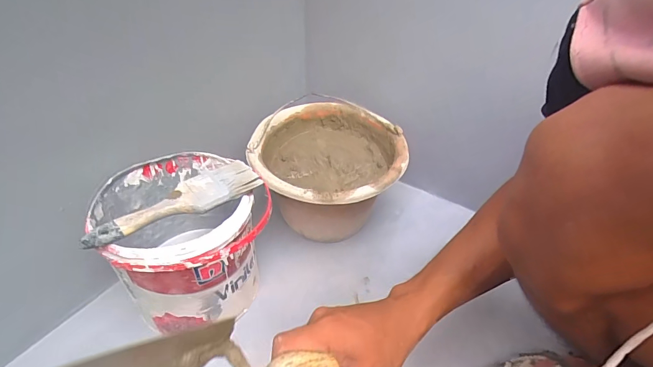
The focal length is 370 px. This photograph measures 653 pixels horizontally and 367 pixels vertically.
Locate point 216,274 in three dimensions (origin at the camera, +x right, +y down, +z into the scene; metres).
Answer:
(-0.133, 0.109, 0.445)

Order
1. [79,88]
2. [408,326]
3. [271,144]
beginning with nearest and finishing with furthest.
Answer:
[408,326], [79,88], [271,144]

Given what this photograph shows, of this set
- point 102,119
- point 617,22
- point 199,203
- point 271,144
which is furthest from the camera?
point 271,144

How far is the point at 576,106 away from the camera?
0.200m

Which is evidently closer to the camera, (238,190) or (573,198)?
(573,198)

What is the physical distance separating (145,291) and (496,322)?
46.2 centimetres

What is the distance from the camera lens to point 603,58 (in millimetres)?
196

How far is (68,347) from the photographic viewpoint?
1.648 feet

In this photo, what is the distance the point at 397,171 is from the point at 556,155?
0.356 metres

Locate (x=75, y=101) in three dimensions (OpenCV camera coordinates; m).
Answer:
(-0.348, -0.114, 0.511)

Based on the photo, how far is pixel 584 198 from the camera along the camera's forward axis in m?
0.169

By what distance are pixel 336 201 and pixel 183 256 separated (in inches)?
8.06

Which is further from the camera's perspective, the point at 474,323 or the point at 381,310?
the point at 474,323

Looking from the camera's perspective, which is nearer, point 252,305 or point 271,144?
point 252,305

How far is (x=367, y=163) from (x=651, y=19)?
0.458 metres

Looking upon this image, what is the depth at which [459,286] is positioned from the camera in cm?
36.5

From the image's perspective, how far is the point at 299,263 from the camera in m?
0.598

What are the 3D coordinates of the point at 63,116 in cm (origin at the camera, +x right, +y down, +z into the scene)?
(-37.7, -9.7, 52.8)

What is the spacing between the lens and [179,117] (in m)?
0.589

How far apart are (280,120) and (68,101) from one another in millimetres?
308

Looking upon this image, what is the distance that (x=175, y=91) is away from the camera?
1.749 feet

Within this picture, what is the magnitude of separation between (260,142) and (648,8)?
1.560 feet

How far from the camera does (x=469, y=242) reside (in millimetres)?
391
